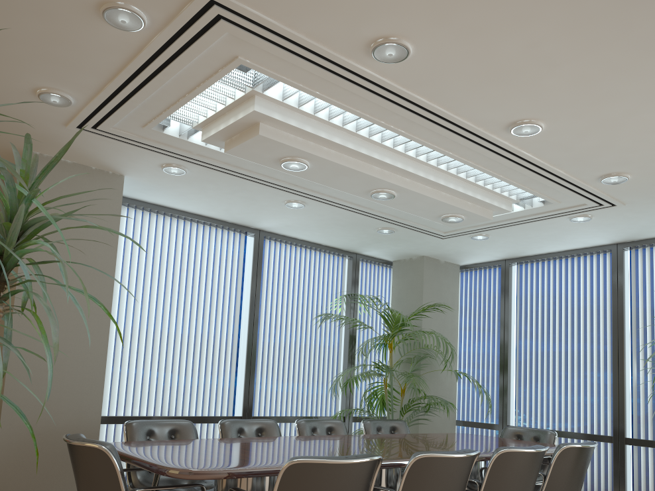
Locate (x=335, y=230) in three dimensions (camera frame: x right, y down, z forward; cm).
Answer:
(10, -17, 710)

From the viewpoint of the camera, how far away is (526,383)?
7635mm

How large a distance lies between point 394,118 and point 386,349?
4.52 metres

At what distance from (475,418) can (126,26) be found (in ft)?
22.3

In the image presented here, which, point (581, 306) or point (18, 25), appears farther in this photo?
point (581, 306)

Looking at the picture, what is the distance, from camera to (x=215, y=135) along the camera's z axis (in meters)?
4.28

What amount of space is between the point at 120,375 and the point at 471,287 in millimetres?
5106

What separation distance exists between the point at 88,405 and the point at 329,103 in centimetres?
330

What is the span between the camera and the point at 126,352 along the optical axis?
19.8ft

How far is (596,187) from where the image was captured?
5.20 metres

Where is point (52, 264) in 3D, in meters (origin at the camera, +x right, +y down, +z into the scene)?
(-2.35, 0.17, 5.00)

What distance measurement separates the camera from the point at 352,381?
23.5ft

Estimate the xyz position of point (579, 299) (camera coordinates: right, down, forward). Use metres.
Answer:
(3.18, 0.69, 7.33)

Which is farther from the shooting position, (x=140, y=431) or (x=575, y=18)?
(x=140, y=431)

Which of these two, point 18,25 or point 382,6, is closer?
point 382,6

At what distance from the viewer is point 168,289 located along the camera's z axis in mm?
6454

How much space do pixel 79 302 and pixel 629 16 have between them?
450cm

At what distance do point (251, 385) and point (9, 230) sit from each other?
5743mm

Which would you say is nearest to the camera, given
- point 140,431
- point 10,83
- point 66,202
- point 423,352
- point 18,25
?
point 18,25

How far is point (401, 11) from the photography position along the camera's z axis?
298 centimetres

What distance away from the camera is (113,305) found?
6019mm

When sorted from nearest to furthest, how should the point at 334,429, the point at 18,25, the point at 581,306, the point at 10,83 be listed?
1. the point at 18,25
2. the point at 10,83
3. the point at 334,429
4. the point at 581,306

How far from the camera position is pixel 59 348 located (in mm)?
4919
